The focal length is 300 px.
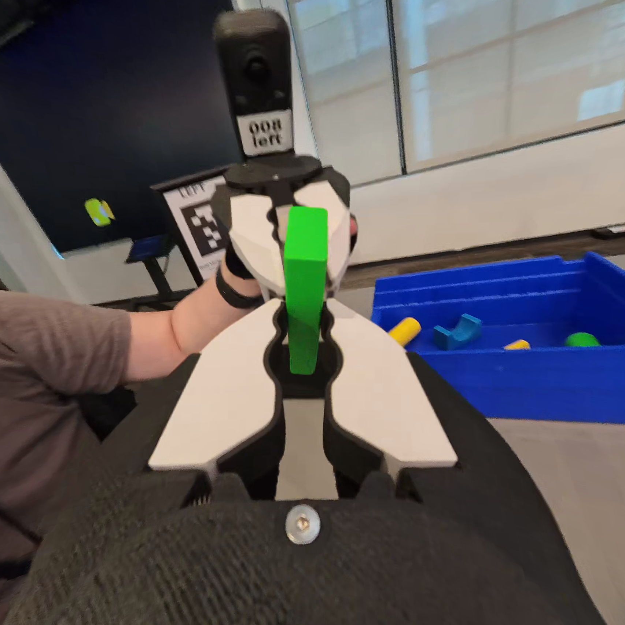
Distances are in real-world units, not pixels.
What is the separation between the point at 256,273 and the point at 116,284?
358.1 centimetres

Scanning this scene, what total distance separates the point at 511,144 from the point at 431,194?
64.3cm

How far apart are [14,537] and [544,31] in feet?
10.782

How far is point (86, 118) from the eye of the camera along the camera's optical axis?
148.9 cm

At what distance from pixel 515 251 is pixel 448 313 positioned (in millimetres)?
2519

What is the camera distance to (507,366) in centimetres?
28.1

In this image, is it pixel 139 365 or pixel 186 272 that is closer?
pixel 139 365

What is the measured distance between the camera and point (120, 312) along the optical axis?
1.307 ft

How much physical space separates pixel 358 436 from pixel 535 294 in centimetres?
47.8

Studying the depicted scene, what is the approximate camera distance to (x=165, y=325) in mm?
420

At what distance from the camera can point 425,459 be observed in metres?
0.064

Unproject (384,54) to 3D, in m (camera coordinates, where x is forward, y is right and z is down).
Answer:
(2.274, 0.538, -1.934)

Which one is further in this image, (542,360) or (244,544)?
(542,360)

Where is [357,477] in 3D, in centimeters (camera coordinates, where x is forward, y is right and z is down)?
(7.3, 1.1, 4.1)

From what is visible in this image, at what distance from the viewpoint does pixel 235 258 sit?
0.808 feet

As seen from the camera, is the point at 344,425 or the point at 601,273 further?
the point at 601,273

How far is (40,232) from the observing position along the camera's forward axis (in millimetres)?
2734

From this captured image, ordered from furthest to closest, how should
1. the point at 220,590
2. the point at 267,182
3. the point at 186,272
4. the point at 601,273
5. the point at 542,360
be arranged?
the point at 186,272
the point at 601,273
the point at 542,360
the point at 267,182
the point at 220,590

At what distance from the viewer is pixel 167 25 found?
123.7 centimetres

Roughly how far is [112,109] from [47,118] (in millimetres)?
454

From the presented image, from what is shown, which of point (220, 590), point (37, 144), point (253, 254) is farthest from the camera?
point (37, 144)

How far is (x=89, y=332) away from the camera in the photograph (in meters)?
0.360

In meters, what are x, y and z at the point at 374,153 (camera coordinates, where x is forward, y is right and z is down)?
(2.581, 0.531, -1.362)
